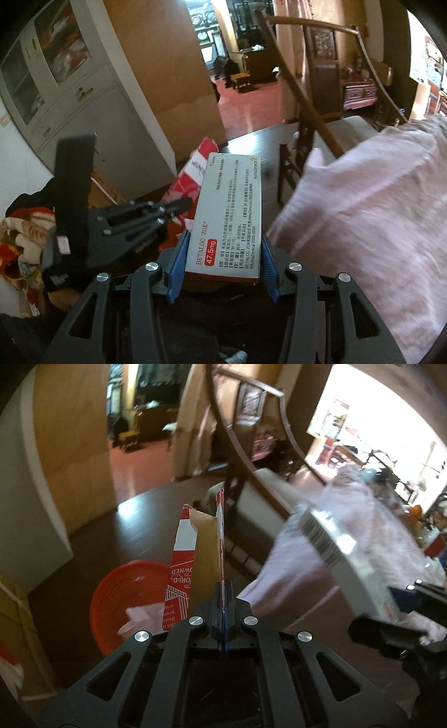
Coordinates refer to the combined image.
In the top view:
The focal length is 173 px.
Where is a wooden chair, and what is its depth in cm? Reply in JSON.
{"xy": [307, 112], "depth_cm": 41.6}
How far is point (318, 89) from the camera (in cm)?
54.0
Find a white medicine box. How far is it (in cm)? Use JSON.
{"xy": [229, 213], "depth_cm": 11.6}
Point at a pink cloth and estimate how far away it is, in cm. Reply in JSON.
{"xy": [363, 224], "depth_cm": 12.3}
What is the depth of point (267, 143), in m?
1.435
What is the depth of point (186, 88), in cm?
112.3
